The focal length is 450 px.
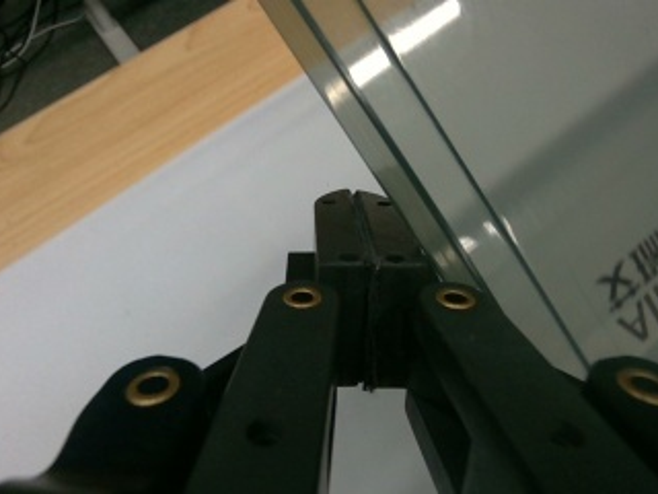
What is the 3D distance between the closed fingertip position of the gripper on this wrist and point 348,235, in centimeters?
1.1

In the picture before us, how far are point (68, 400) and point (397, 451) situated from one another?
0.318ft

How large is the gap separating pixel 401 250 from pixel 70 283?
0.391ft

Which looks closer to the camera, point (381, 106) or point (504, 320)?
point (504, 320)

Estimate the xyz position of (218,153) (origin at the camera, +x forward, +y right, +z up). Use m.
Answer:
(0.170, -0.042, 0.036)

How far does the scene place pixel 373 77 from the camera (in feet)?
0.305

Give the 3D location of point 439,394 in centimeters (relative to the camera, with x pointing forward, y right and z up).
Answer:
(7.5, 1.8, -2.5)

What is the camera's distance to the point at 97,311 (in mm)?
144

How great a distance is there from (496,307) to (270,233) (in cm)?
9.0

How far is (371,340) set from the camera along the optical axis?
0.088m

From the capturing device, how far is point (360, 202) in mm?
119

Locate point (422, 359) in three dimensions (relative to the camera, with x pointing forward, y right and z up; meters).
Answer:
(0.080, 0.017, -0.020)

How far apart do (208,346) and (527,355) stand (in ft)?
0.316

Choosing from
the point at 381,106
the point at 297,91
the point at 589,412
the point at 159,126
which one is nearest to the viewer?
the point at 589,412

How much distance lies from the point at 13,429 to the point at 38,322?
0.033m

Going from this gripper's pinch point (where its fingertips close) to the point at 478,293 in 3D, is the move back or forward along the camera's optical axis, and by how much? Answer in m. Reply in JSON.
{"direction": "back", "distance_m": 0.028}

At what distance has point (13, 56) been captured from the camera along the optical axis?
1340mm

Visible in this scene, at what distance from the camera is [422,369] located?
0.261 ft

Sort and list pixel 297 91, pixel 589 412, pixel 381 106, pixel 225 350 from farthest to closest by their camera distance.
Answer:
pixel 297 91
pixel 225 350
pixel 381 106
pixel 589 412

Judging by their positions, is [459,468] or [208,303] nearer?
[459,468]

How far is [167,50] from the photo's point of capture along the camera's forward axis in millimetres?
235

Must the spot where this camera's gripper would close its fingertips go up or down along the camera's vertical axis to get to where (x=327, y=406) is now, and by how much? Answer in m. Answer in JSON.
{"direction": "down", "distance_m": 0.025}

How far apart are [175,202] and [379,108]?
96 millimetres

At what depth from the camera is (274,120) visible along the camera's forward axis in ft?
0.571

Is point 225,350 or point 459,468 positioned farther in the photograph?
point 225,350

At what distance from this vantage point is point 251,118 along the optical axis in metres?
0.176

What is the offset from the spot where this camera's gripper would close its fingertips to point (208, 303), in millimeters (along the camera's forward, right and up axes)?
(33, -41, -23)
